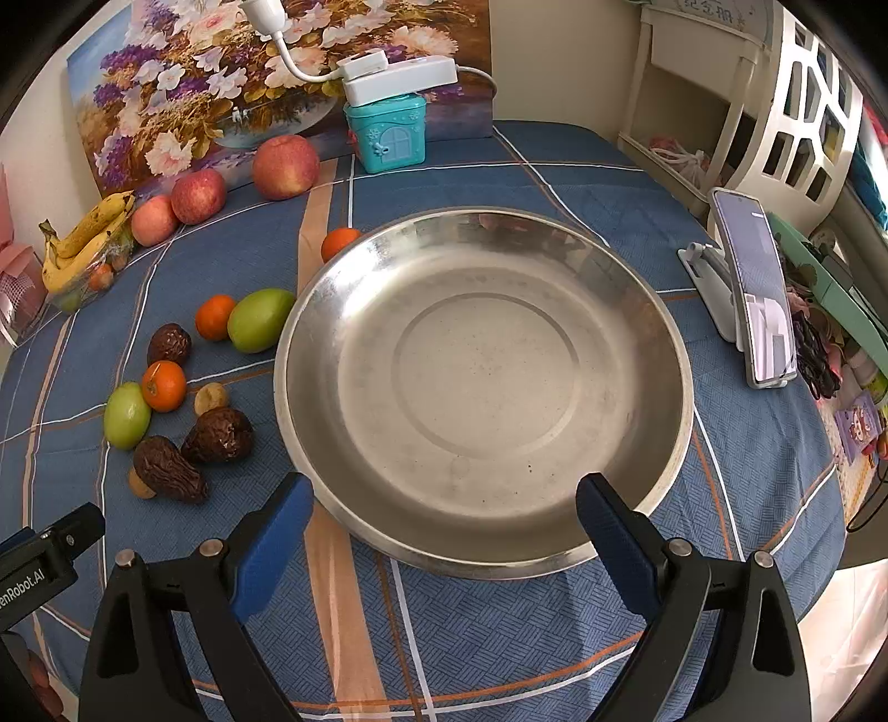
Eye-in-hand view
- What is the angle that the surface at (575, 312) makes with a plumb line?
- 83 degrees
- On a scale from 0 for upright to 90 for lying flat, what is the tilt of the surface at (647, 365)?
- 36 degrees
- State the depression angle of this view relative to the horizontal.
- 58 degrees
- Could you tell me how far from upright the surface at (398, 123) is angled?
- 6 degrees
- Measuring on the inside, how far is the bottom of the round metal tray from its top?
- 3.0 centimetres
